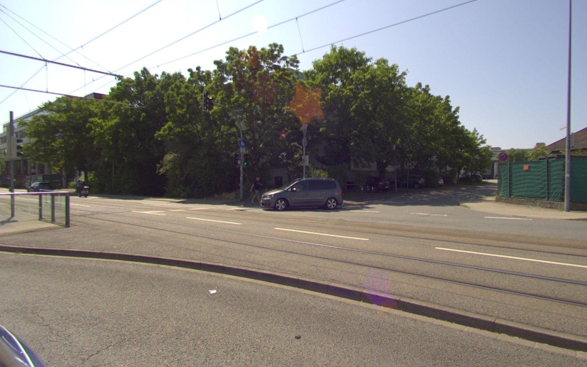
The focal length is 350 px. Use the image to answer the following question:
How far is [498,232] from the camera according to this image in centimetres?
919

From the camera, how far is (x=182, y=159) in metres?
29.5

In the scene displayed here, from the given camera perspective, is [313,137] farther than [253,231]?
Yes

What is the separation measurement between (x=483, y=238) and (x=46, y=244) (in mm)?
10125

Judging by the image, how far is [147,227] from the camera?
35.6ft

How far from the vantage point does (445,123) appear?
32469 millimetres

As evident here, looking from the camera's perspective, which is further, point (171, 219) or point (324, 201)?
point (324, 201)

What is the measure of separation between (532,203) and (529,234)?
856 centimetres

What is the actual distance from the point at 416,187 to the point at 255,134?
21.7 meters

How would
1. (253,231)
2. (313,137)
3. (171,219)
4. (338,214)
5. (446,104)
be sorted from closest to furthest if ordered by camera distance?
(253,231) < (171,219) < (338,214) < (313,137) < (446,104)

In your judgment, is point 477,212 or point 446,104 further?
point 446,104

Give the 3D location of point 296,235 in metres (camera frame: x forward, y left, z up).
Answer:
(8.87, -0.08, -1.28)

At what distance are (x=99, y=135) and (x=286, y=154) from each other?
1997 centimetres

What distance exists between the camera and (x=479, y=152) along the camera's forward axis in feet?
178

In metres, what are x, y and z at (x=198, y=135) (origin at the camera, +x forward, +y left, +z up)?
(26.66, 7.22, 3.57)

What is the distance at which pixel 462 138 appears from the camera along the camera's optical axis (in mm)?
46046

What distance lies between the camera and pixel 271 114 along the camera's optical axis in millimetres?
27228

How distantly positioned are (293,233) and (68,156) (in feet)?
139

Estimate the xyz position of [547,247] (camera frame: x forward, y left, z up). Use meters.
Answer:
(7.17, -5.31, -1.31)

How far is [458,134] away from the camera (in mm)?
39026

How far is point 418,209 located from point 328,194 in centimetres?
471

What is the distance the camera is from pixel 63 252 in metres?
7.23

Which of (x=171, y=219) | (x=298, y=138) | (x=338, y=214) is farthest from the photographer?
(x=298, y=138)
